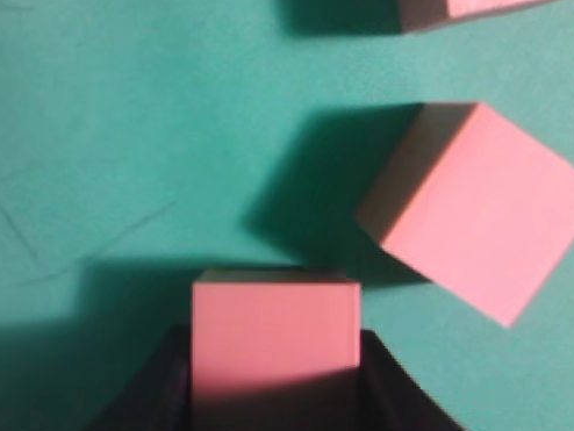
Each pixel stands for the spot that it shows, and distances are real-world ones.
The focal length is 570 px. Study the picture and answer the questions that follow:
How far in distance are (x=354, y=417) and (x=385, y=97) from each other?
0.066 meters

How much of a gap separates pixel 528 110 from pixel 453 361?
6.1cm

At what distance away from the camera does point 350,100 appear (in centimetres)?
12.5

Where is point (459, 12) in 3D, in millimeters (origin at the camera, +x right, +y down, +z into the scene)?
(28, -33, 94)

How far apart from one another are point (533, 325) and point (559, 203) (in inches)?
1.87

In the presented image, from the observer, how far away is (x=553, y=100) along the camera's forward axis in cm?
12.8

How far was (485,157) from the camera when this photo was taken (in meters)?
0.099

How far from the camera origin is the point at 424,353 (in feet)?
0.454

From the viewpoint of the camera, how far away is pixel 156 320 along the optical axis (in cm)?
13.2

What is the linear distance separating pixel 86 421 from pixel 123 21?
92mm

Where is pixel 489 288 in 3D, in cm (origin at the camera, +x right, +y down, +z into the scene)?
(3.6, 1.3, 10.4)

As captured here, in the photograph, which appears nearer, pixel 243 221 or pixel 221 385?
pixel 221 385

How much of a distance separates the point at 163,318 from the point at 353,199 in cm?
5.2

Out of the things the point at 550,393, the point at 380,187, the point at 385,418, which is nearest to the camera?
the point at 385,418

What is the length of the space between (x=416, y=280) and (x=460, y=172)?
1.64 inches

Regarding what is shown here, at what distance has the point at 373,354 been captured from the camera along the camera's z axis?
4.10 inches

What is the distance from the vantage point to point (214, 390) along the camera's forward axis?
0.334ft

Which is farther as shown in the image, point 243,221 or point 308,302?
point 243,221

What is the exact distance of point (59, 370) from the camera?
13.3cm

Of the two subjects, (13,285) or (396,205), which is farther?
(13,285)

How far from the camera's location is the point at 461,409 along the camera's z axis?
0.142 metres

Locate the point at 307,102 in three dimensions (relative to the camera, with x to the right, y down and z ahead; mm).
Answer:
(4, -25, 124)

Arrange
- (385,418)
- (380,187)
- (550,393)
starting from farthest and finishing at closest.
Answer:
(550,393), (380,187), (385,418)
